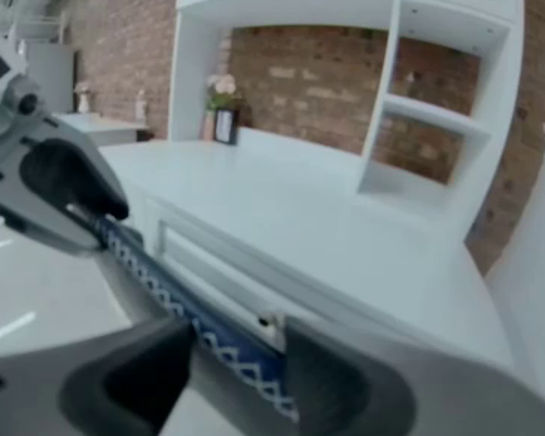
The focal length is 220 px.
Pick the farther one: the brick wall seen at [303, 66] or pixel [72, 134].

the brick wall seen at [303, 66]

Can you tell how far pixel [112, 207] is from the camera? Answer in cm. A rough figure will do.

16cm

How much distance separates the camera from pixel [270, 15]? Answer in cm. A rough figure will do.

62cm

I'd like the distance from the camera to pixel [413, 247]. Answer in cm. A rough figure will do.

38cm

